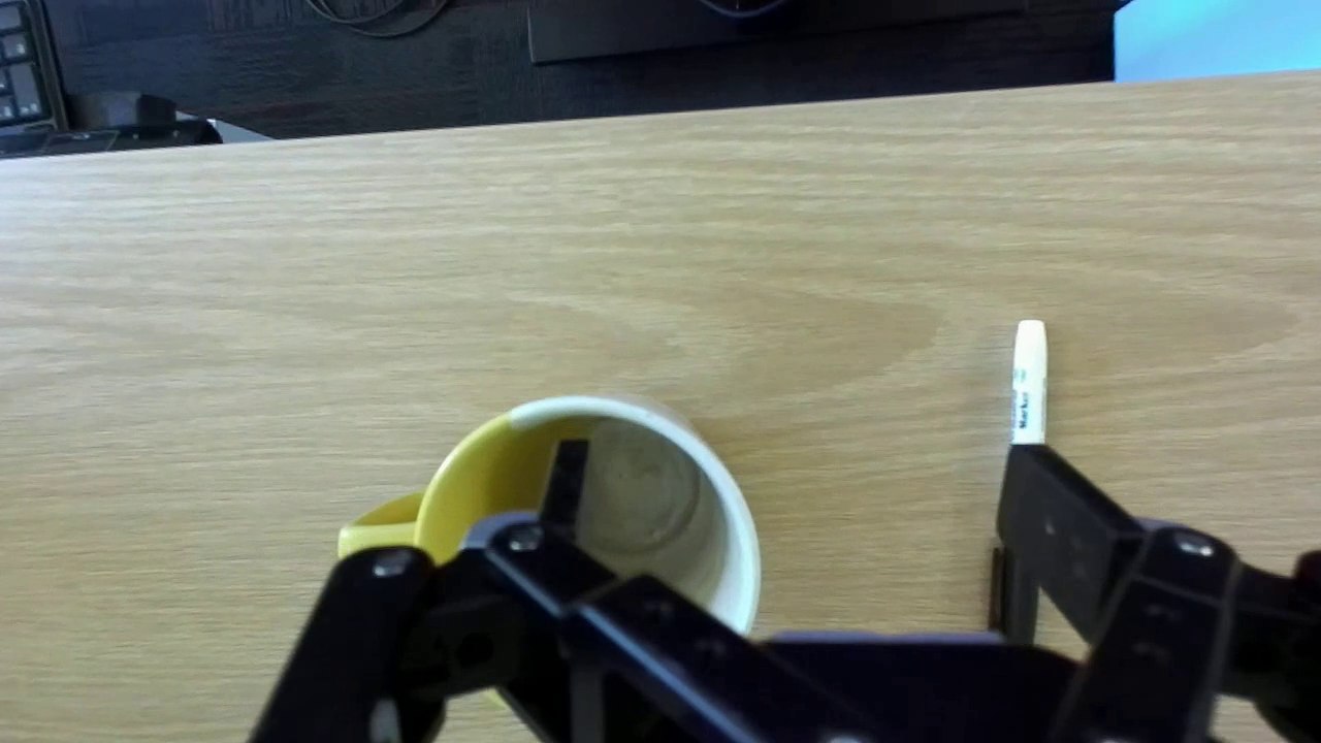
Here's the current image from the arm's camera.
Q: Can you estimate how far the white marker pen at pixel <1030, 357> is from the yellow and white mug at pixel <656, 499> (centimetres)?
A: 15.6 cm.
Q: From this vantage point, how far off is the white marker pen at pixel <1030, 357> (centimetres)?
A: 28.8 cm.
